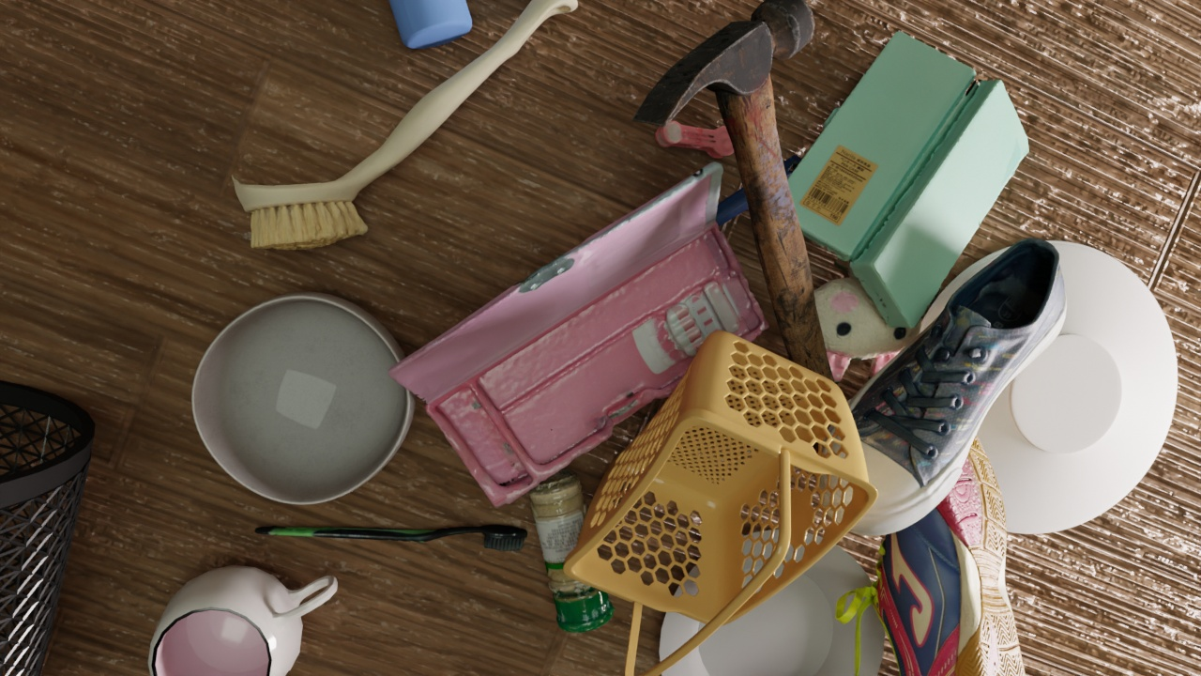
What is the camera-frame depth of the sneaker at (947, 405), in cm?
56.4
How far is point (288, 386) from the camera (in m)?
0.53
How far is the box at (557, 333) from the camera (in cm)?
56.6
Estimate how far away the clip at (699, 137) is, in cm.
61.2
